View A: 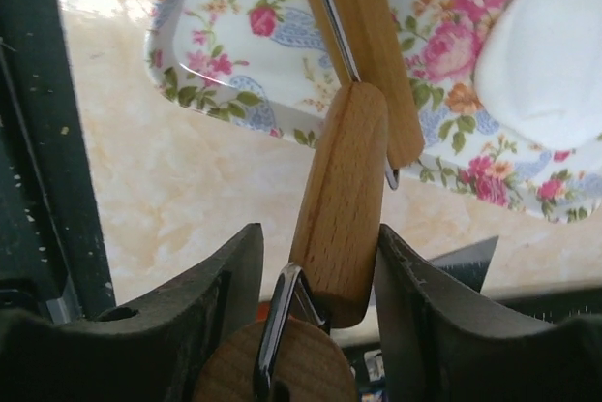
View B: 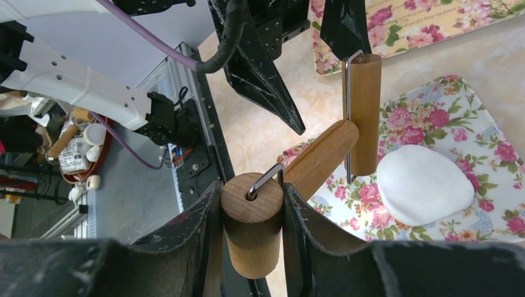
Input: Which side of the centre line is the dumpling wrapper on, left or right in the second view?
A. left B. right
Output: B
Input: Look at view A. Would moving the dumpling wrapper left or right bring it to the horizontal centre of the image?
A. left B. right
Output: A
